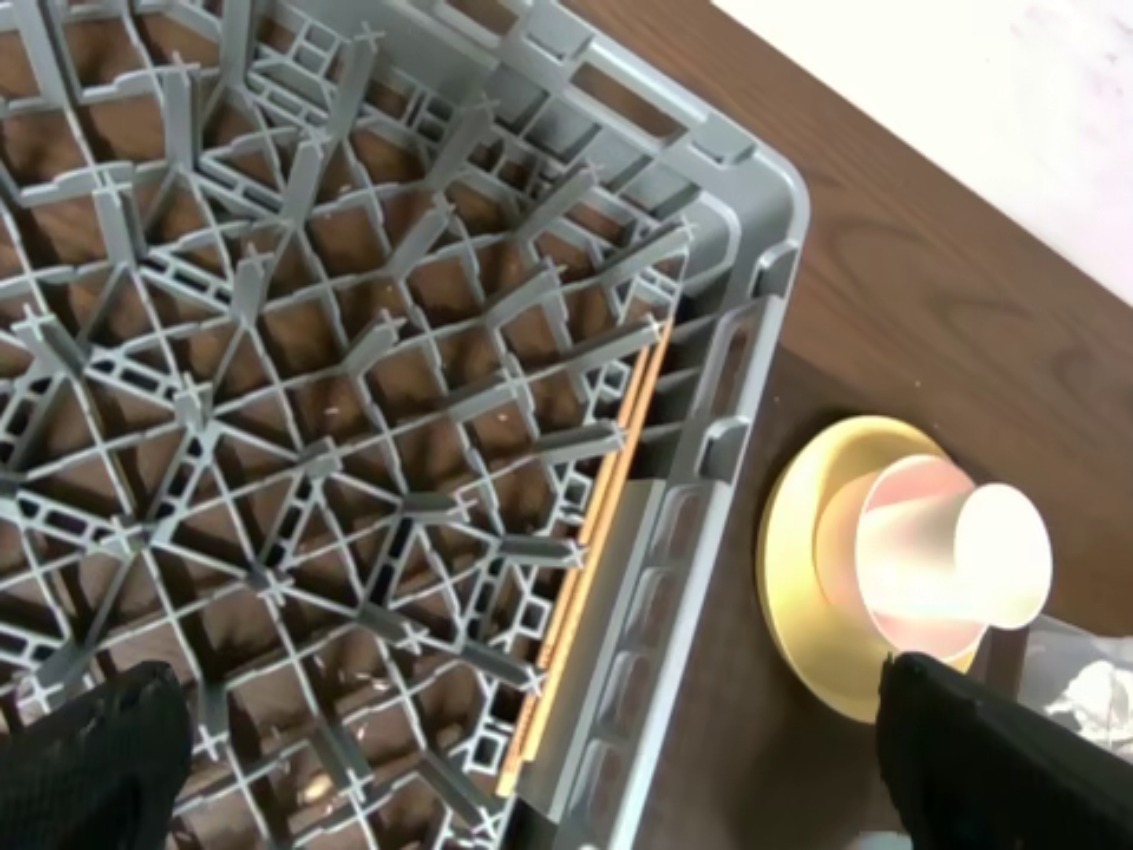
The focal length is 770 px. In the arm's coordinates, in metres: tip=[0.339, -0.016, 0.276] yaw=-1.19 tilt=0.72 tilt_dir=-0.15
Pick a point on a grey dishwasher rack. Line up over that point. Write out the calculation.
Grey dishwasher rack: pixel (237, 355)
Spot straight below the gripper: (272, 584)
Gap right in the image ≈ -0.020 m
Gap up in the image ≈ 0.104 m
Image right, in the arm's axes = (cos(yaw), sin(yaw)) = (cos(-1.19), sin(-1.19)) = (0.372, -0.928)
Image up, in the arm's axes = (-sin(yaw), cos(yaw)) = (0.928, 0.372)
Move = gap right * image right + gap up * image up = -0.020 * (0.372, -0.928) + 0.104 * (0.928, 0.372) = (0.089, 0.057) m
New position = tip + move = (0.339, -0.016) + (0.089, 0.057) = (0.428, 0.041) m
Length of the move = sqrt(0.089^2 + 0.057^2) = 0.106 m
Lined up before the move (within 0.02 m)? 0.106 >= 0.02, so no
